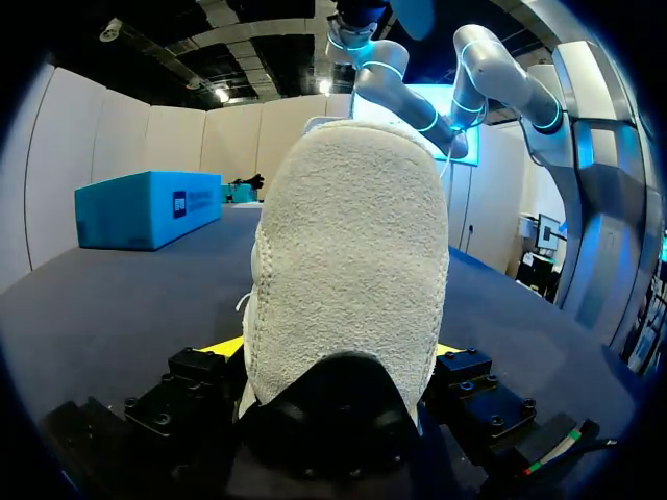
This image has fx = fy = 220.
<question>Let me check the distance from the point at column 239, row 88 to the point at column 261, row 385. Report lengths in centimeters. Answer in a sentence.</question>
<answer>distance from the point at column 239, row 88 to the point at column 261, row 385 is roughly 572 cm</answer>
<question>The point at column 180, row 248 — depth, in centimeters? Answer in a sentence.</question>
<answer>The estimated depth of the point at column 180, row 248 from the camera is 33 cm.</answer>
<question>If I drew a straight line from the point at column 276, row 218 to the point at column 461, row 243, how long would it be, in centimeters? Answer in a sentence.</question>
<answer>The point at column 276, row 218 and the point at column 461, row 243 are 257 cm apart.</answer>
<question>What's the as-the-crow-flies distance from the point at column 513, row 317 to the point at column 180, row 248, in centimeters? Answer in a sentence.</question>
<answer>Taking depth into account, the point at column 513, row 317 and the point at column 180, row 248 are 51 cm apart.</answer>
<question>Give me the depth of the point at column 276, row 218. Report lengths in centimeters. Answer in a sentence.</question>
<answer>Along the camera's viewing axis, the point at column 276, row 218 is 7 cm out.</answer>
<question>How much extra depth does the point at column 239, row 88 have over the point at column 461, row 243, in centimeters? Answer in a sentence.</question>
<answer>Taking the point at column 461, row 243 as the reference, the point at column 239, row 88 is farther away by 149 cm.</answer>
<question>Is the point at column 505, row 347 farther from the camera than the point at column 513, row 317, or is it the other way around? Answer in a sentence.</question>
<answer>Of the point at column 505, row 347 and the point at column 513, row 317, the more remote from the camera is the point at column 513, row 317.</answer>
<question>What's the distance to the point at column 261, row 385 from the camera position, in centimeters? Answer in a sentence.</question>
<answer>The depth of the point at column 261, row 385 is 6 cm.</answer>
